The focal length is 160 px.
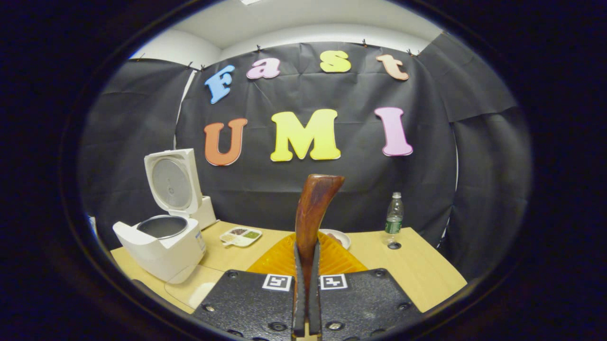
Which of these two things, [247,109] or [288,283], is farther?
[247,109]

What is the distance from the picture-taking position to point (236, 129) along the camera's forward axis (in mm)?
773

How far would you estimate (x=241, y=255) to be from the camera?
0.425 metres

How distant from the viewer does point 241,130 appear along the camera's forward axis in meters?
0.771

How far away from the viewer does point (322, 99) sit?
718mm

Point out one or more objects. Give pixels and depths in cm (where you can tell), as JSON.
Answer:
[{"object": "cooker", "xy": [163, 248]}, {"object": "small divided tray", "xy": [241, 235], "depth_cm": 56.1}, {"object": "water bottle", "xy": [393, 220]}]

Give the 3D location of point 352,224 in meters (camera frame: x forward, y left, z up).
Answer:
(0.712, -0.243, -0.292)

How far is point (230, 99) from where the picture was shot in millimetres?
761

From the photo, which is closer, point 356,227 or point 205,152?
point 356,227

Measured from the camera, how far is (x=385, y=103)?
643 mm

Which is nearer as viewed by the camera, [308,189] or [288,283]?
[288,283]

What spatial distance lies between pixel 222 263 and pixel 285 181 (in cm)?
52.2

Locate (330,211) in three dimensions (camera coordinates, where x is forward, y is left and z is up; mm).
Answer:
(725, -127, -211)

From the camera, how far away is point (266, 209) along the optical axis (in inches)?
29.96

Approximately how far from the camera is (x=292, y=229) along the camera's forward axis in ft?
2.481

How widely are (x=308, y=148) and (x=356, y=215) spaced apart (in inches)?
17.74

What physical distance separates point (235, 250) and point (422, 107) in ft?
3.977

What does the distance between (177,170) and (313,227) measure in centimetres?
45.7
